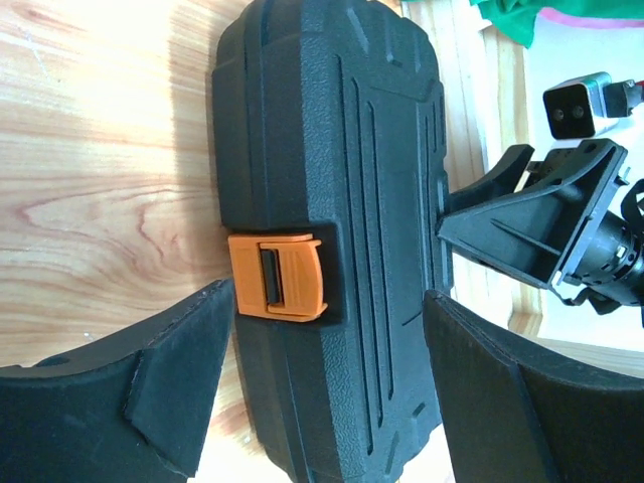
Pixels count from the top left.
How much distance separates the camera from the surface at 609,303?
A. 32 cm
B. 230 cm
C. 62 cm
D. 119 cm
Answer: A. 32 cm
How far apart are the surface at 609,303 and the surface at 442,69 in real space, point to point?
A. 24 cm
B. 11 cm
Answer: A. 24 cm
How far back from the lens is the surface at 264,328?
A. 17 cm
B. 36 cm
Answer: A. 17 cm
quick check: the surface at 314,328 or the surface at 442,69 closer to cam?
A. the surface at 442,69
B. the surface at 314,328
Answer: B. the surface at 314,328
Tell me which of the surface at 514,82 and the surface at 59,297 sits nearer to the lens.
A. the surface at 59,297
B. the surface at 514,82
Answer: A. the surface at 59,297
